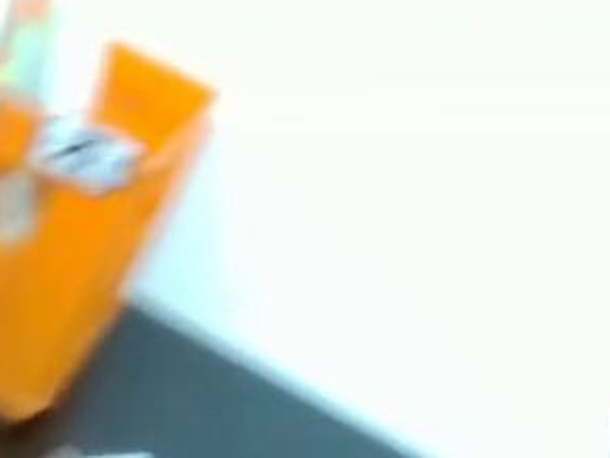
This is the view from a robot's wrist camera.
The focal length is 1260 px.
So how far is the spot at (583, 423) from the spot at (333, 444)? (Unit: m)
about 0.125 m

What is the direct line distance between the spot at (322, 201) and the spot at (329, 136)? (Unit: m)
about 0.034 m

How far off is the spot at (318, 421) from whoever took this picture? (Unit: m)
about 0.667 m

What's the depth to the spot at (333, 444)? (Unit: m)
about 0.654 m

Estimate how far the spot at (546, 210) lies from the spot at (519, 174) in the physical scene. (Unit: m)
about 0.022 m

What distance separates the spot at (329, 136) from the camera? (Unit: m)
about 0.637 m

